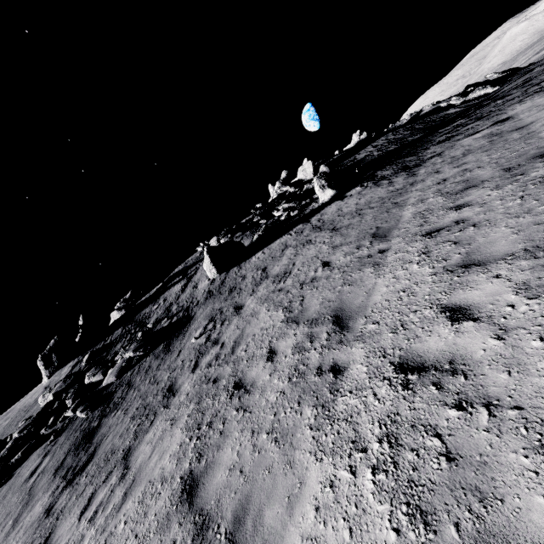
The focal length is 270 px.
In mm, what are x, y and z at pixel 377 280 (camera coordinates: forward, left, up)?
(6324, -2461, -188)

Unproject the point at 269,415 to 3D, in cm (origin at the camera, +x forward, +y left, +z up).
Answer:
(479, 5, -252)

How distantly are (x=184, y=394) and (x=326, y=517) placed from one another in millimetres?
6412

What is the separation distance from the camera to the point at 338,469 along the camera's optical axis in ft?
10.1

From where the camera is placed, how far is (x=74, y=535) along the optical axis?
19.5 feet

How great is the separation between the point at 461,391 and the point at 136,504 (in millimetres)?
6046

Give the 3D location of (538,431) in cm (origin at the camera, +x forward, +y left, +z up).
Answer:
(210, -206, -123)

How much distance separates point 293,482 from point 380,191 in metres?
13.3

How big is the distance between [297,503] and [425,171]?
523 inches

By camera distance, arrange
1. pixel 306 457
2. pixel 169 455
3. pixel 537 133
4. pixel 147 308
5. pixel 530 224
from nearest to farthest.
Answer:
pixel 306 457 → pixel 530 224 → pixel 169 455 → pixel 537 133 → pixel 147 308

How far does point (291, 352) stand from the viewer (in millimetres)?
6102

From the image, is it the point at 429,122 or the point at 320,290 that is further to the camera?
the point at 429,122

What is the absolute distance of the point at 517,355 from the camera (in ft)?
8.84

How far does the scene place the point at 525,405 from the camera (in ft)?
7.53

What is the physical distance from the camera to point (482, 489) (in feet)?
6.72

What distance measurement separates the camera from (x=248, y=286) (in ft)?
44.2

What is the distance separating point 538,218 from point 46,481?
592 inches

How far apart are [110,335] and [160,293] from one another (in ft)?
15.1

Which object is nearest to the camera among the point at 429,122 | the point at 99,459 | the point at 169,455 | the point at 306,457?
the point at 306,457

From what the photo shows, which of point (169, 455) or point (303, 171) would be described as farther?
point (303, 171)

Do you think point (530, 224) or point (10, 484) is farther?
point (10, 484)

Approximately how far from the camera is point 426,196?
29.6ft

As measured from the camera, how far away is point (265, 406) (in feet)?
16.6
